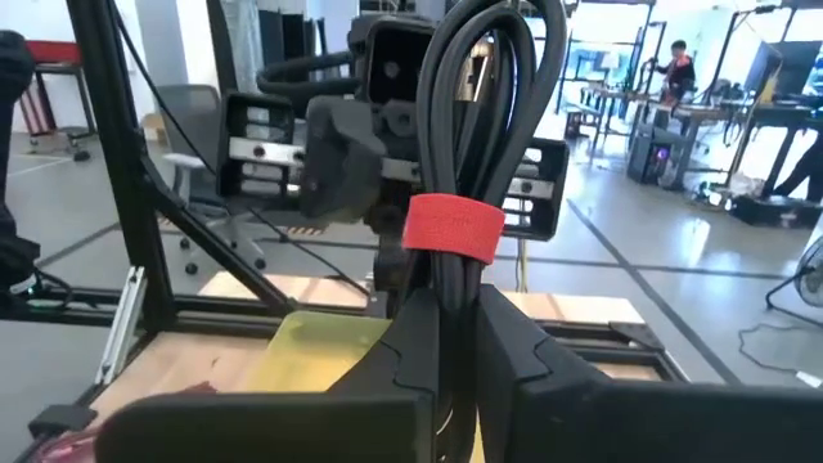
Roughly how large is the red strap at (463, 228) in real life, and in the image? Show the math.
Physical span ≈ 2.3 cm
Opposite edges: (406, 217), (498, 235)
Apparent span = √((498 - 406)² + (235 - 217)²) = 94 px
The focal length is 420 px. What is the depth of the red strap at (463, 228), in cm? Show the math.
Distance = focal length · physical span / apparent span = 420 · 2.3 / 94 = 10.3 cm
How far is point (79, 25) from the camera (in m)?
0.446
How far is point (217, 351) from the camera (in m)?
0.578
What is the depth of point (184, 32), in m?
4.390
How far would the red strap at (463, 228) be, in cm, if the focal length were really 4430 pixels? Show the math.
Distance = focal length · physical span / apparent span = 4430 · 2.3 / 94 = 108.4 cm
